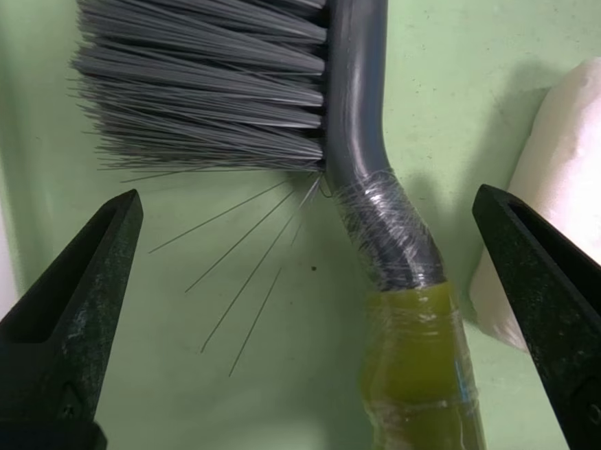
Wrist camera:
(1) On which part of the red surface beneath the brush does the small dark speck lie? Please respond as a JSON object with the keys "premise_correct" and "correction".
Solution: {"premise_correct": false, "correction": "The surface beneath the brush is pale green, not red."}
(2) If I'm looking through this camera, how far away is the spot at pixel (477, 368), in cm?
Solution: 14.8 centimeters
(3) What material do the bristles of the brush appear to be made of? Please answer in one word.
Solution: Plastic
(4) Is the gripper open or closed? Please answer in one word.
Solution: Open
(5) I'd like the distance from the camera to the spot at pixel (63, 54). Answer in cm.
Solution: 14.0 centimeters
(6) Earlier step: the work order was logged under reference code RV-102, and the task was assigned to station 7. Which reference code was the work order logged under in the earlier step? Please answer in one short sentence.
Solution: The work order was logged under reference code RV-102.
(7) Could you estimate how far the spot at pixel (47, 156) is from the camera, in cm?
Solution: 13.9 centimeters
